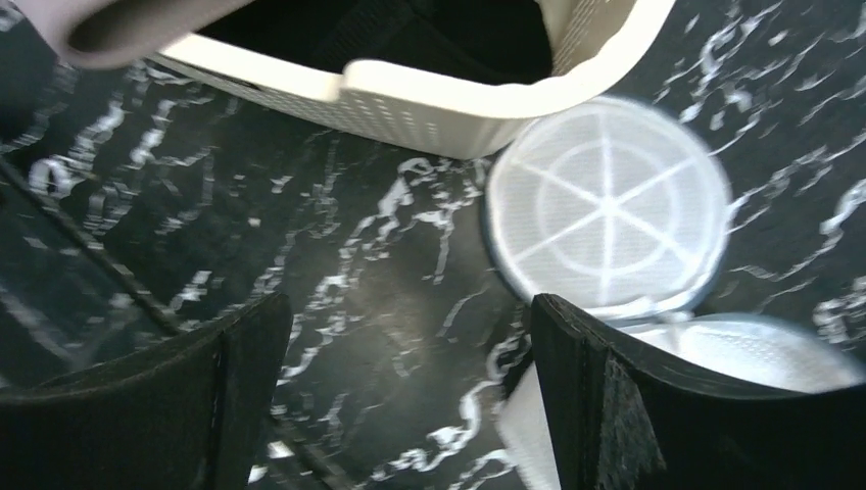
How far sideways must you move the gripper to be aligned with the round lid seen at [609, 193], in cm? 12.5 centimetres right
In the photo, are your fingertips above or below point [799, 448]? above
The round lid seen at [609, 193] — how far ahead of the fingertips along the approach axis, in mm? 127 millimetres
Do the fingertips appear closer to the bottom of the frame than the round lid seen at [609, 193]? yes
